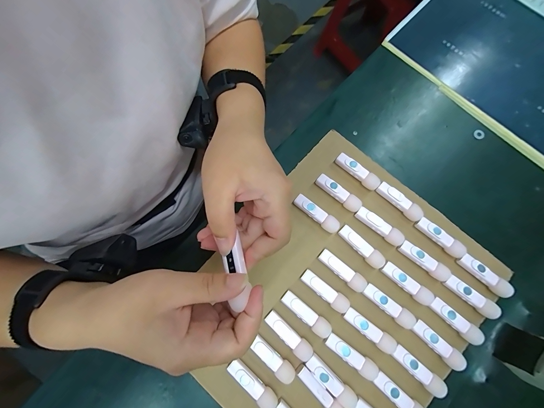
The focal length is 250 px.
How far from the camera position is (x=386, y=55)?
399mm

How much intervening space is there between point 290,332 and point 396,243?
169 millimetres

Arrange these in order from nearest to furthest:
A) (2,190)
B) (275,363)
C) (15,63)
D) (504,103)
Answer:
(15,63), (2,190), (275,363), (504,103)

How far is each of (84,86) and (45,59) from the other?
24 millimetres

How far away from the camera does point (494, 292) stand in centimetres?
30.3

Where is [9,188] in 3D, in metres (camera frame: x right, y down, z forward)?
(-0.185, -0.011, 0.177)

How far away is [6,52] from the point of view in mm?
143

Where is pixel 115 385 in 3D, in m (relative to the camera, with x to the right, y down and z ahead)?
(-0.181, 0.209, 0.290)

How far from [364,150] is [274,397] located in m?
0.326

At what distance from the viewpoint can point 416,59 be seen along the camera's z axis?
38.9 cm

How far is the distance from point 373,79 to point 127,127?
351mm

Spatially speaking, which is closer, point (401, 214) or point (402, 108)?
point (401, 214)

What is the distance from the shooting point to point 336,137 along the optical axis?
1.176 ft

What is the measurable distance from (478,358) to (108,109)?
1.498 ft

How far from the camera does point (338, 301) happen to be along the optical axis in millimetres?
295

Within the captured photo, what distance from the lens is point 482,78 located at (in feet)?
1.252

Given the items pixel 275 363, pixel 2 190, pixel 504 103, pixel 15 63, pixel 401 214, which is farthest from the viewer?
pixel 504 103

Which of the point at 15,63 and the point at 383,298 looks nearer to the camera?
the point at 15,63

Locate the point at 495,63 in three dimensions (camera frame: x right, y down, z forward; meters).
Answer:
(0.348, -0.219, 0.392)

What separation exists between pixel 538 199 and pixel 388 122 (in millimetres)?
225

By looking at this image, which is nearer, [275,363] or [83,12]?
[83,12]

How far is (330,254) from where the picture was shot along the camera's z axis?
1.013 ft

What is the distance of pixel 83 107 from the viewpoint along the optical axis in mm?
184
